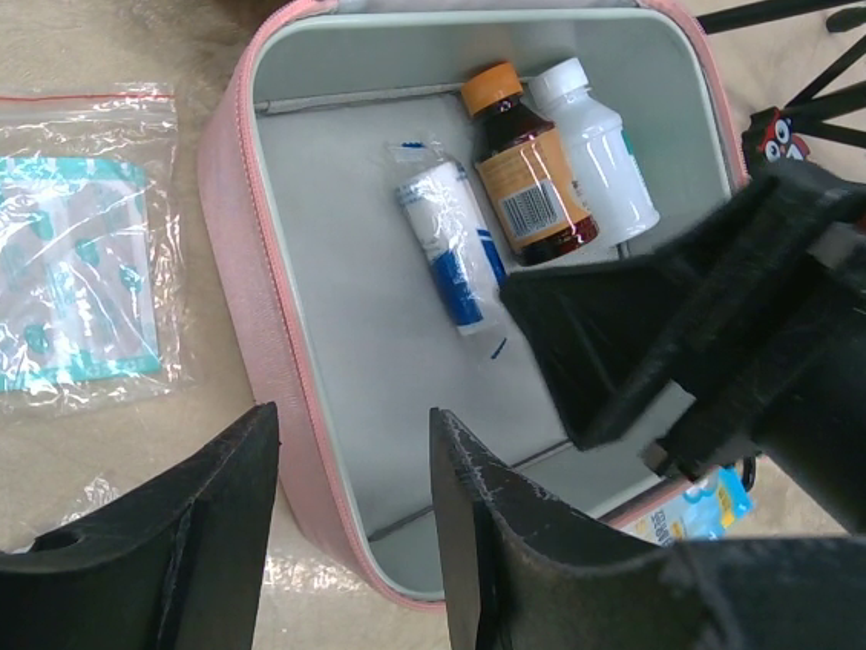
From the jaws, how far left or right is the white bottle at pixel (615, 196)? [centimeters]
right 13.1 cm
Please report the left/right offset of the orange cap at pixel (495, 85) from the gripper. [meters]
right 0.065 m
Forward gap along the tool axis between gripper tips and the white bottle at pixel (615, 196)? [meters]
0.178 m
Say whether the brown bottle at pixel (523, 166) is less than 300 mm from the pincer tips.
yes
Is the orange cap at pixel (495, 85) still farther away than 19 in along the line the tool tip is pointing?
no
